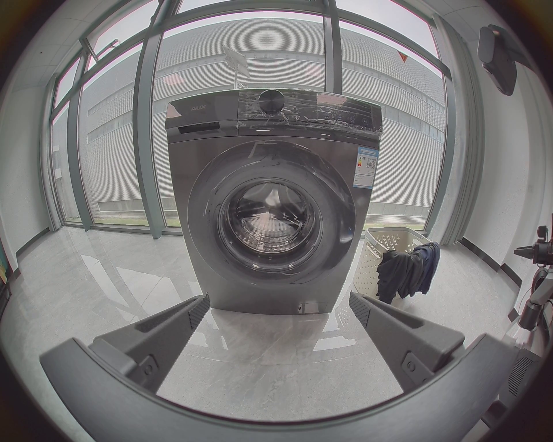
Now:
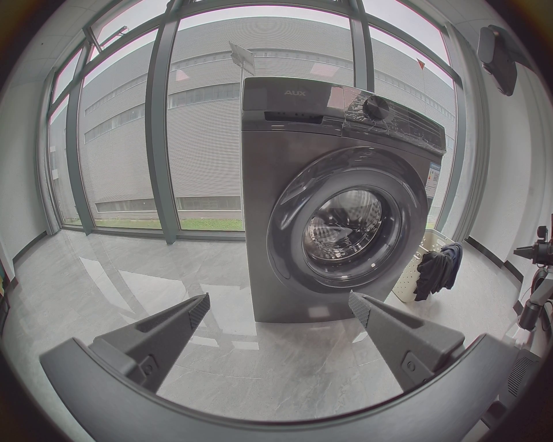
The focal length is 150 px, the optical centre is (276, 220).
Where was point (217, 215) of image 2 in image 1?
hidden
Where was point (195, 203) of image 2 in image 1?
hidden
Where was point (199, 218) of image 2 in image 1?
hidden
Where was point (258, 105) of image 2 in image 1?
[174, 123]
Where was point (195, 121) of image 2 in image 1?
hidden
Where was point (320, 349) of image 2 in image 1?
[262, 340]
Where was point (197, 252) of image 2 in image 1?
[177, 246]
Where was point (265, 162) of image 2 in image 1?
[183, 166]
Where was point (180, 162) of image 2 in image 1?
[164, 165]
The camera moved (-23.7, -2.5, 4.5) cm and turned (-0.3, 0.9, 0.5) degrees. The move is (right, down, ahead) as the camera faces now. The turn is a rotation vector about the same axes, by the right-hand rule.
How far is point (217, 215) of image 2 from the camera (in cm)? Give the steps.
Match in image 1: hidden, so can't triangulate
Depth by eye ≈ 117.7 cm
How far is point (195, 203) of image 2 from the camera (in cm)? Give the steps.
Match in image 1: hidden, so can't triangulate
Depth by eye ≈ 112.7 cm
